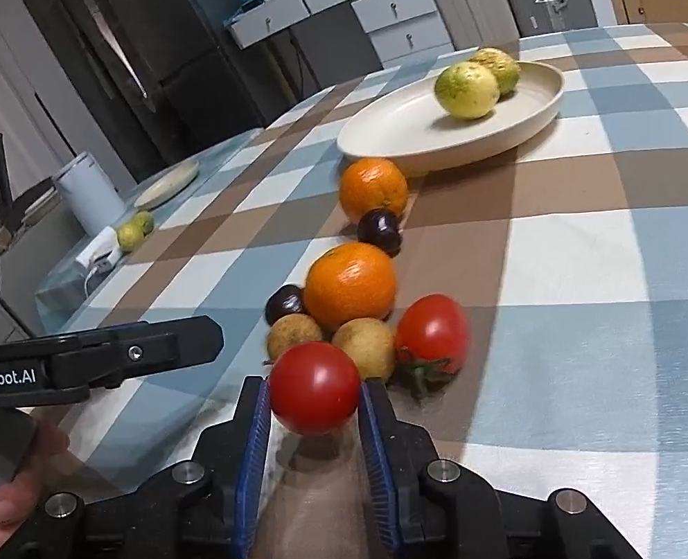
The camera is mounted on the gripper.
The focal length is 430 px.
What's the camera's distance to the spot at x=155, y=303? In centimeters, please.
About 31.9 centimeters
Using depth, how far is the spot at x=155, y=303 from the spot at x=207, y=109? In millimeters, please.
About 2209 millimeters
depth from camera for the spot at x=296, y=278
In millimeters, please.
About 258 millimeters
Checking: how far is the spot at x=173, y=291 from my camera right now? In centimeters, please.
About 32.2 centimeters
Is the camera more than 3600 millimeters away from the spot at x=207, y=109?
No
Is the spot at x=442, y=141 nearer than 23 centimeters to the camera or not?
No
